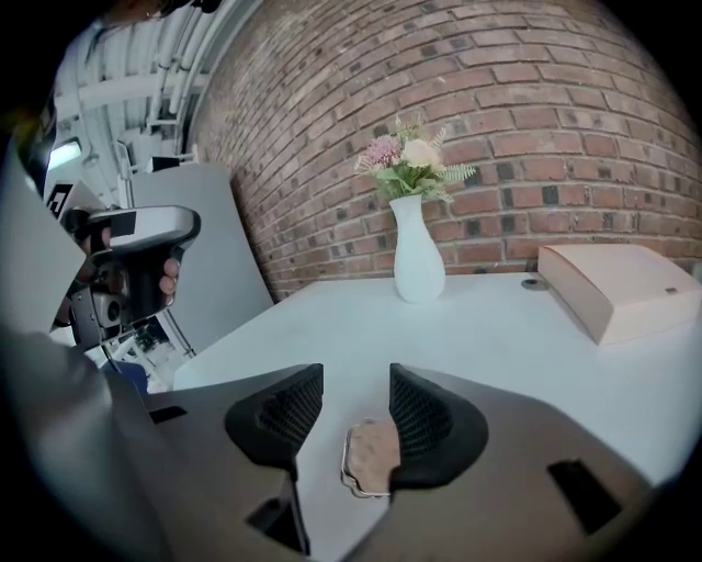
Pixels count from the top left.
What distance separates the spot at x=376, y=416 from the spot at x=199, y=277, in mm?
My estimate is 918 mm.
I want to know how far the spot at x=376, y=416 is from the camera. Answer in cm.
It's about 15.4 cm away.
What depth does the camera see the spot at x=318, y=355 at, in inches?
11.1 in or so.
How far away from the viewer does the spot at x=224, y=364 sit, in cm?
31.0 cm or so.
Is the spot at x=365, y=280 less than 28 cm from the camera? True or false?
False.
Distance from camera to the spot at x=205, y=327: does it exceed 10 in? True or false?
True.
